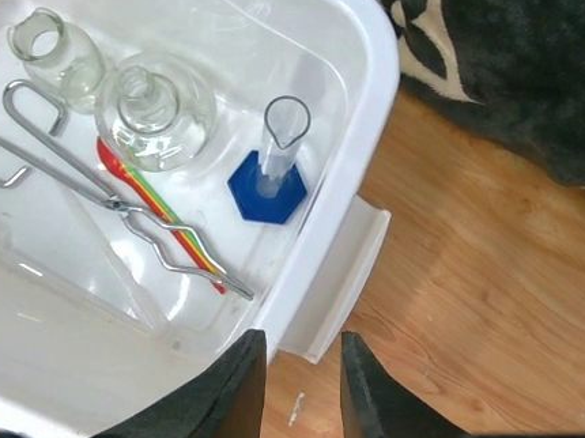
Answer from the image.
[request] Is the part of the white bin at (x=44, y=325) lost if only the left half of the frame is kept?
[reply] no
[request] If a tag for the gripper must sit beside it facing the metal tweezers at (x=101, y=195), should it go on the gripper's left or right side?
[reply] left
